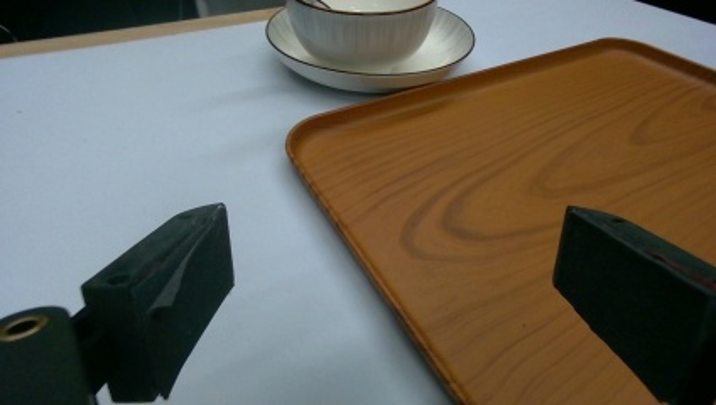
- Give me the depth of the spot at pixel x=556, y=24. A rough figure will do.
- around 0.44 meters
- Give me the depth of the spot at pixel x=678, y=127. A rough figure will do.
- around 0.28 meters
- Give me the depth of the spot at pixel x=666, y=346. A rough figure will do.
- around 0.07 meters
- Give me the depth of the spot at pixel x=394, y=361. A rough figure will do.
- around 0.15 meters
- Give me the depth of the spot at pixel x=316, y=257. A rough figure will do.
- around 0.19 meters
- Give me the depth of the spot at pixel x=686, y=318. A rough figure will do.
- around 0.06 meters
